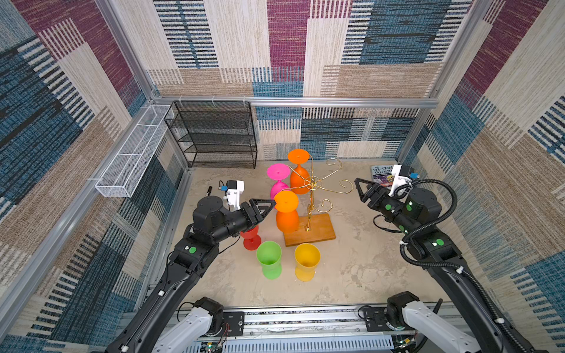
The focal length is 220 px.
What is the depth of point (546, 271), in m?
0.573
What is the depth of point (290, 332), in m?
0.741
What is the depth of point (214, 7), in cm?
71.4
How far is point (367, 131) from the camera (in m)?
1.143
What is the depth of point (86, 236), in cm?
64.1
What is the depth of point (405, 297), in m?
0.675
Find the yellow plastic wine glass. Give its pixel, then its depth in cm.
(307, 255), 79.2 cm
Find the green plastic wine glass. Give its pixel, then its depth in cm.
(269, 253), 79.3 cm
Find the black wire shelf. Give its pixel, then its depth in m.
(211, 134), 1.125 m
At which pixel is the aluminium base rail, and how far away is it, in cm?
(331, 330), 74.1 cm
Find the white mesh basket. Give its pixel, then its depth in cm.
(122, 175), 72.0 cm
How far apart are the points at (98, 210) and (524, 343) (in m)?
1.049
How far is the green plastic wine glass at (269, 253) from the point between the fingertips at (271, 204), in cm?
22.3
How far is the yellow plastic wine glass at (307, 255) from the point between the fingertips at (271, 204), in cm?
25.9
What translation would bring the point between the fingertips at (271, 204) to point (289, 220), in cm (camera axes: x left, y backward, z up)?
-5.5, -7.1, -5.8
